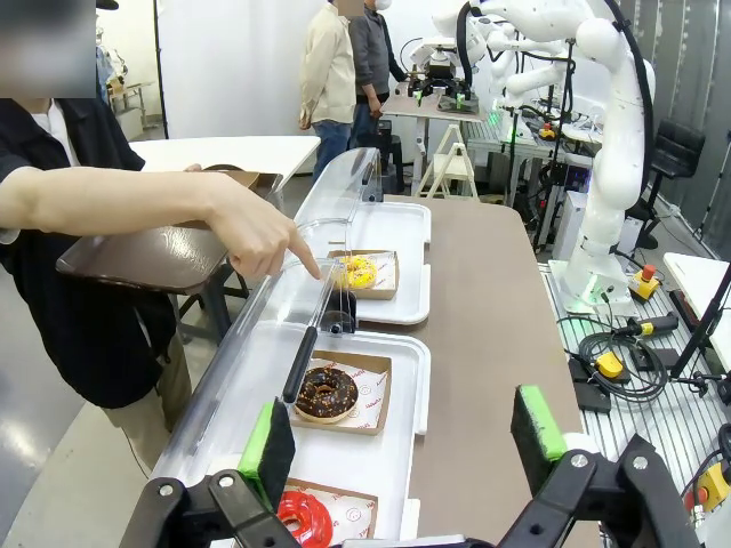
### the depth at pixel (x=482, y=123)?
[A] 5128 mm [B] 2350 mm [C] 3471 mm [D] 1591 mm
B

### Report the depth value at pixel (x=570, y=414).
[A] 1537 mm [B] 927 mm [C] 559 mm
C

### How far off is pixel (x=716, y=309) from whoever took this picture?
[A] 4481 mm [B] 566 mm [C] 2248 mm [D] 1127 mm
B

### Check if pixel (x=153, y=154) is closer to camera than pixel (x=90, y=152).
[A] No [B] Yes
A

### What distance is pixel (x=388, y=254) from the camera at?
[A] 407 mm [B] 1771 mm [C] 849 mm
C

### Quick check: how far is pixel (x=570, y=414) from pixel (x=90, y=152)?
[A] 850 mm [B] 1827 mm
A

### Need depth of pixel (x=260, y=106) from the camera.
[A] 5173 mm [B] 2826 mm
B

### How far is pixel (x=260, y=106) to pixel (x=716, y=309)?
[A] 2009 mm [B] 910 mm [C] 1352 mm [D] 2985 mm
D

